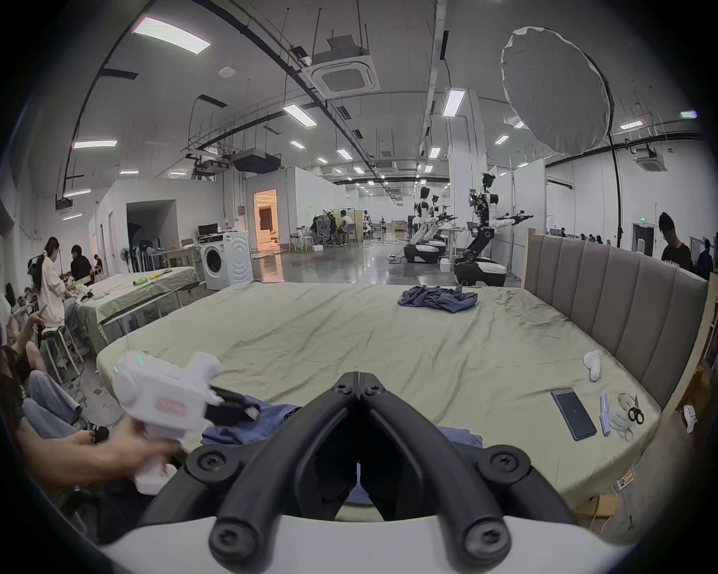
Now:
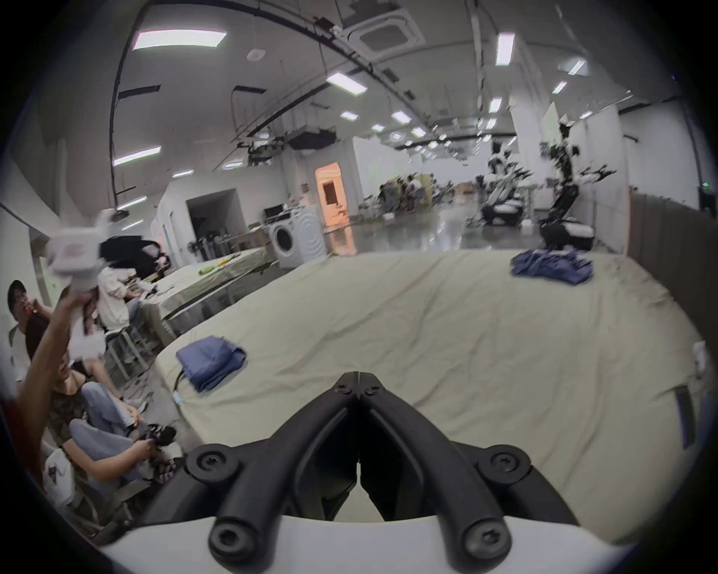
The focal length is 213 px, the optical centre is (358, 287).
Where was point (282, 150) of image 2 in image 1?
[227, 168]
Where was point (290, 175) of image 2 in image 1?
[229, 195]
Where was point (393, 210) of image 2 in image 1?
[323, 242]
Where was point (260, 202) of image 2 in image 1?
[196, 218]
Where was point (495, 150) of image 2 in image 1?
[422, 195]
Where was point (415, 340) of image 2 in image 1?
[301, 349]
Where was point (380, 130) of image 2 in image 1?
[323, 163]
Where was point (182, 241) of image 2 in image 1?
[116, 246]
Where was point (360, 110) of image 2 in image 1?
[307, 142]
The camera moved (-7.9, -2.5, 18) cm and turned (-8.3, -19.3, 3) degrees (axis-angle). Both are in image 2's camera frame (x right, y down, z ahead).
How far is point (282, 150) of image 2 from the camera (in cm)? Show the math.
In image 1: (227, 168)
Lens distortion: too large to triangulate
Depth ≈ 675.4 cm
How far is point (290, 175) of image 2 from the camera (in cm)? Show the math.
In image 1: (229, 195)
Lens distortion: too large to triangulate
Depth ≈ 722.6 cm
